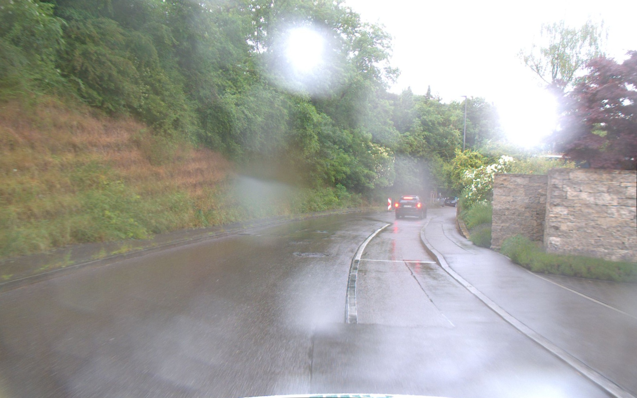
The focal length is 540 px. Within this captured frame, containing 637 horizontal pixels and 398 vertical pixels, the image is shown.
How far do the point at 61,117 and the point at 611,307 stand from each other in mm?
14327

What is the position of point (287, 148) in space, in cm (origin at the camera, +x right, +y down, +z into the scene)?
(-235, -294, 3477)

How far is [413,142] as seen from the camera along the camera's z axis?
67350mm

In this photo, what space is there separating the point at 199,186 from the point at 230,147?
5.14 meters

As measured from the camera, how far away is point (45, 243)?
11.2 m

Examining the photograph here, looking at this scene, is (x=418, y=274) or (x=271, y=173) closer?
(x=418, y=274)

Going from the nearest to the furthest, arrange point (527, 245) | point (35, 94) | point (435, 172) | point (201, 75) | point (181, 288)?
point (181, 288)
point (527, 245)
point (35, 94)
point (201, 75)
point (435, 172)

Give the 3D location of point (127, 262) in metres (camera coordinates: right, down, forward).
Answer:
(-4.17, 1.36, 11.39)

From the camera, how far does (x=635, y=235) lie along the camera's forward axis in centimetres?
1058

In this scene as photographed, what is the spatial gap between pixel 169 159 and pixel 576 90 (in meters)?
14.3

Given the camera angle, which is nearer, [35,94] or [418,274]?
[418,274]

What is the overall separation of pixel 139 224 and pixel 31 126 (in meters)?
3.89

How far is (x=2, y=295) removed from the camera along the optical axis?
7.62 meters

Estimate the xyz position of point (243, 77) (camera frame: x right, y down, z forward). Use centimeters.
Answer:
(-488, -687, 3268)

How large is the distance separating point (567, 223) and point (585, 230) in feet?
1.13

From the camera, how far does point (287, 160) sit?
115ft

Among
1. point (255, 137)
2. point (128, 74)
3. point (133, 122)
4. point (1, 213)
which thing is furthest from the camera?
point (255, 137)

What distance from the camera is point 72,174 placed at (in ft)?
46.8

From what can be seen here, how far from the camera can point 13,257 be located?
10.2 metres

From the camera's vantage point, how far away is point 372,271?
10.9 metres

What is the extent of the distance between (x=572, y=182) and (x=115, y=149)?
44.3 ft

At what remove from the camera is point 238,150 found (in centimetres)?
2729

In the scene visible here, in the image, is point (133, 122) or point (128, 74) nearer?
point (128, 74)
